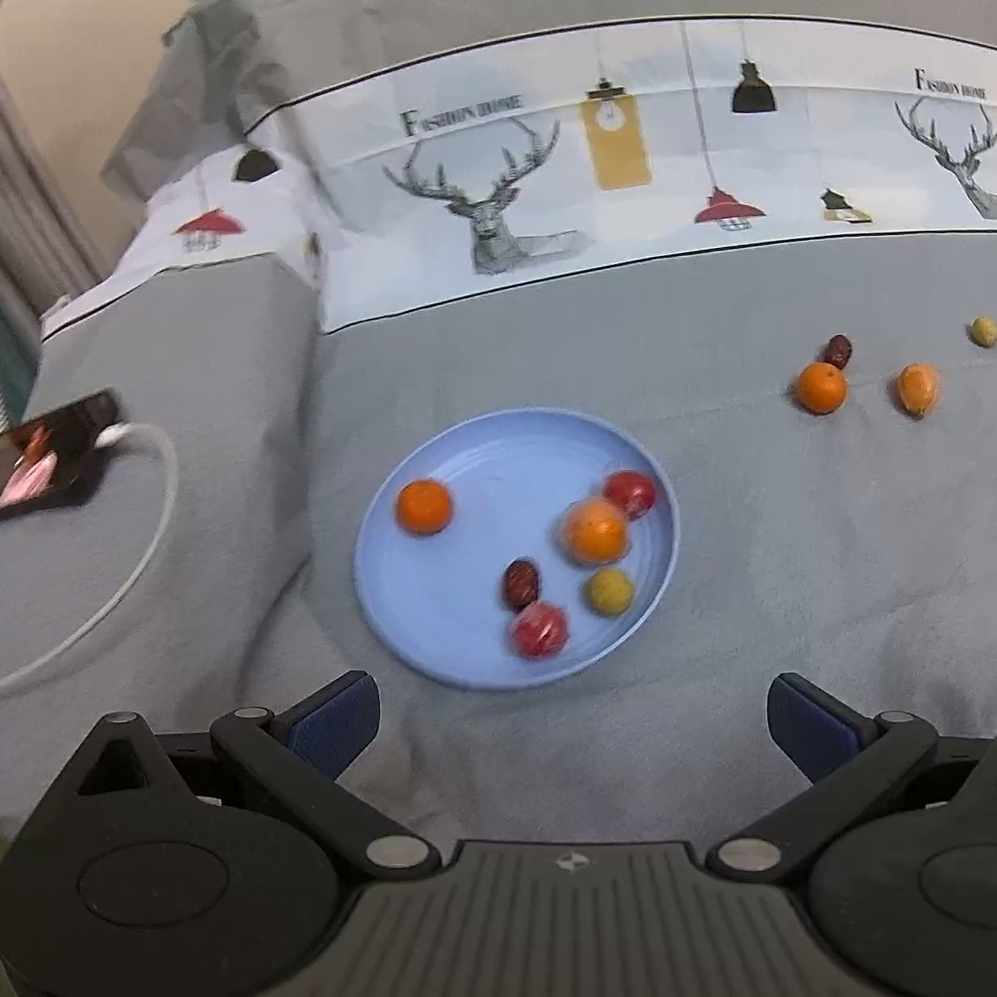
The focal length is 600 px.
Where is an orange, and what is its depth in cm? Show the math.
Position in the image: (423, 508)
Edge pixels: (395, 507), (452, 507)
Apparent span = 452 − 395 = 57 px
True span ≈ 3.7 cm
Distance from the camera = focal length × true span / apparent span = 600 × 3.7 / 57 = 38.9 cm
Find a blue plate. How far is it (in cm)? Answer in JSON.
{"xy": [512, 469], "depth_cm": 39.8}
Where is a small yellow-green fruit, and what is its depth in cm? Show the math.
Position in the image: (610, 592)
Edge pixels: (592, 575), (626, 609)
Apparent span = √((626 − 592)² + (609 − 575)²) = 48 px
True span ≈ 2.7 cm
Distance from the camera = focal length × true span / apparent span = 600 × 2.7 / 48 = 33.8 cm
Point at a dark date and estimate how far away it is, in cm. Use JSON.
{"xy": [521, 581], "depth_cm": 34.0}
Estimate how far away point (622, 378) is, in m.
0.447
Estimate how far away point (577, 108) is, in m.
0.519
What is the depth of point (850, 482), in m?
0.370
